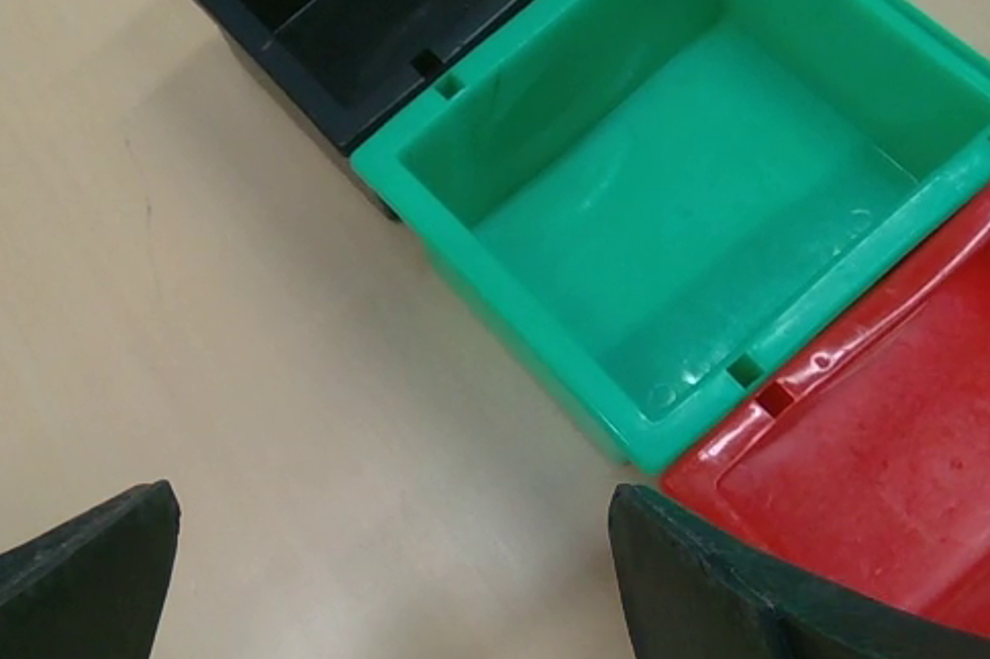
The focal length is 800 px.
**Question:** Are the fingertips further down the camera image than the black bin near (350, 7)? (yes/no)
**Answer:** Yes.

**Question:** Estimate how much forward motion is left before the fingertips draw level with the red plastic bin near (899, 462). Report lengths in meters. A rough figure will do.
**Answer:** The red plastic bin near (899, 462): 0.07 meters.

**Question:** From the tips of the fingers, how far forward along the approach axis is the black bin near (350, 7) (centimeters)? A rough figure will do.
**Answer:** 24 centimeters more.

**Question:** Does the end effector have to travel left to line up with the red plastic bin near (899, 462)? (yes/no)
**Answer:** no

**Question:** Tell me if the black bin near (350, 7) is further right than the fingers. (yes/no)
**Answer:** no

